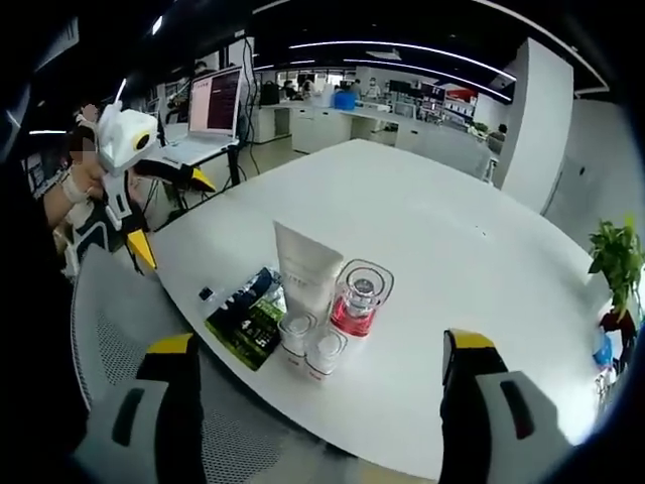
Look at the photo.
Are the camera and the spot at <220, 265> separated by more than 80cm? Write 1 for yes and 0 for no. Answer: 0
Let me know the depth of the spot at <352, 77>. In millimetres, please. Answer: The depth is 4073mm.
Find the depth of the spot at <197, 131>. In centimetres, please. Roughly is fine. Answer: Its depth is about 61cm.
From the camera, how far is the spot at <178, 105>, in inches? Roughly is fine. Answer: Approximately 91in.
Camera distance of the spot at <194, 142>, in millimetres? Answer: Estimated at 575mm.
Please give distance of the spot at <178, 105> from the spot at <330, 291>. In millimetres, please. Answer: Looks like 3882mm.
